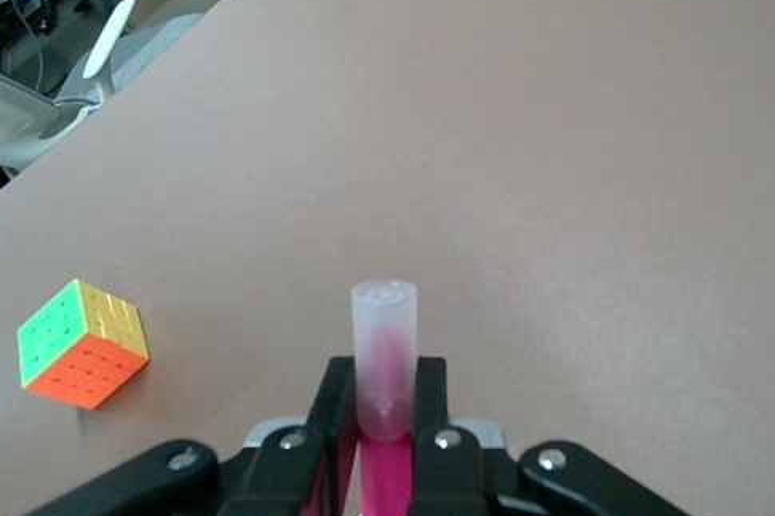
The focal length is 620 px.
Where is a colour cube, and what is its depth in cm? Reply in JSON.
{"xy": [82, 347], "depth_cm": 42.8}
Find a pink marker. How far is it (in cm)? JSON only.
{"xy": [384, 307], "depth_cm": 13.8}
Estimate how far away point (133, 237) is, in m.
0.563
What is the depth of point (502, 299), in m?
0.363
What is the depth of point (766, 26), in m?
0.380
